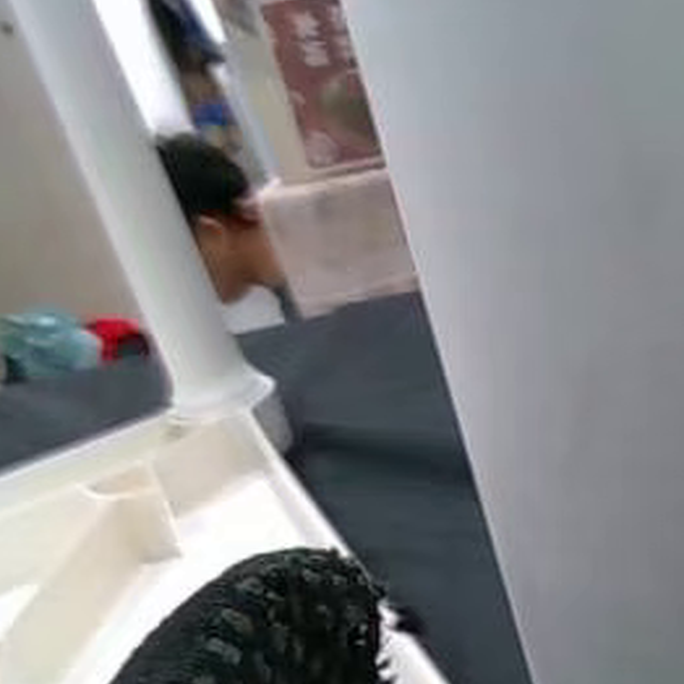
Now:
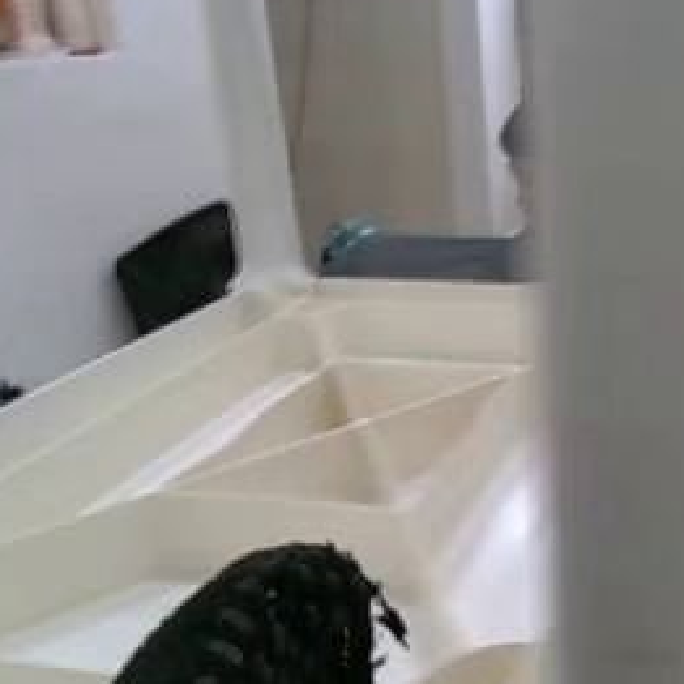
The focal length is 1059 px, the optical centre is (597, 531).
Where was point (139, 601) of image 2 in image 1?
out of view
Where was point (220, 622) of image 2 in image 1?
on the gripper
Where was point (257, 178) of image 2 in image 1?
out of view
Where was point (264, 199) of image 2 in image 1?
out of view
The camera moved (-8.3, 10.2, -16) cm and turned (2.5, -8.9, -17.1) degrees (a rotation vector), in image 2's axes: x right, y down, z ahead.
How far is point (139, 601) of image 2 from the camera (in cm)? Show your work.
Match in image 1: out of view, so can't triangulate
Depth ≈ 37.4 cm
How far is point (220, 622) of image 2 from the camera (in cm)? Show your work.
Match in image 1: it moves with the camera, so can't triangulate
Depth ≈ 7.8 cm
